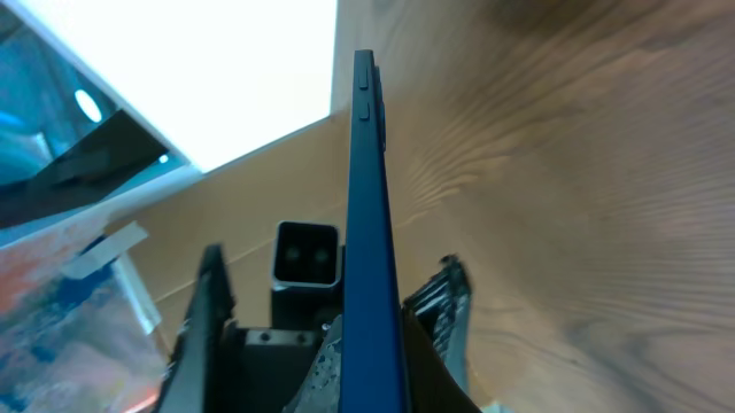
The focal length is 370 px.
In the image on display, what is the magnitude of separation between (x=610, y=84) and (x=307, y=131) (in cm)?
80.5

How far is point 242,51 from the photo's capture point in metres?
0.59

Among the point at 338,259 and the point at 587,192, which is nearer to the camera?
the point at 338,259

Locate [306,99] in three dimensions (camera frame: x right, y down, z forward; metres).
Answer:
(-0.129, -0.236, 0.833)

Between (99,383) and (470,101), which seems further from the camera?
(99,383)

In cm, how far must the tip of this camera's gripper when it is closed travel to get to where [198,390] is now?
7.8

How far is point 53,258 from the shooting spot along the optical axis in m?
0.81

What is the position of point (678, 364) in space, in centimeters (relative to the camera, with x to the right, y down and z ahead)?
(25.7, 13.1, 30.2)

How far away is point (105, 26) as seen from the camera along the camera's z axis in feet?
1.44

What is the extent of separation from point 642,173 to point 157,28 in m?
0.54

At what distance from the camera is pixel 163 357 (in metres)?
0.81

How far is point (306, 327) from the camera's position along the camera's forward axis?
0.739 feet

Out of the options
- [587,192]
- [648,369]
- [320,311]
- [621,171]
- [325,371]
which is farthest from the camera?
[648,369]

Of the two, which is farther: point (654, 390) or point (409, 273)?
point (409, 273)

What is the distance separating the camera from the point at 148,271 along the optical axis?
0.84m

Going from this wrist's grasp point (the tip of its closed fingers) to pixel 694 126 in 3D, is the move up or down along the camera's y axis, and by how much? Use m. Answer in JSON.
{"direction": "up", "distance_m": 0.079}

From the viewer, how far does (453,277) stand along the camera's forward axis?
15.2 centimetres

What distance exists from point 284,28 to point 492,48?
375mm

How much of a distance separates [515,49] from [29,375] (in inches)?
40.86

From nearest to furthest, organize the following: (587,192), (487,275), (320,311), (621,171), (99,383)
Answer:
(320,311)
(621,171)
(587,192)
(487,275)
(99,383)

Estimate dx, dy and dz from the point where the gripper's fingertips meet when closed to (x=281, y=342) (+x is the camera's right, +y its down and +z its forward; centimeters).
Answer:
(-4.5, 4.1, 11.0)

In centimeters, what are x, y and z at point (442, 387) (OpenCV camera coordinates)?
(1.4, 3.1, 6.4)

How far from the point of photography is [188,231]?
2.858 feet

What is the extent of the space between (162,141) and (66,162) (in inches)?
8.35

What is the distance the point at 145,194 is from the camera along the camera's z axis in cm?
86.8

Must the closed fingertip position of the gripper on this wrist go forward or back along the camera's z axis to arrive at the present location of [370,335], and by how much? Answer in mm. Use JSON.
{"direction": "back", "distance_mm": 26}

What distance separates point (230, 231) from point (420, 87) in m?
0.61
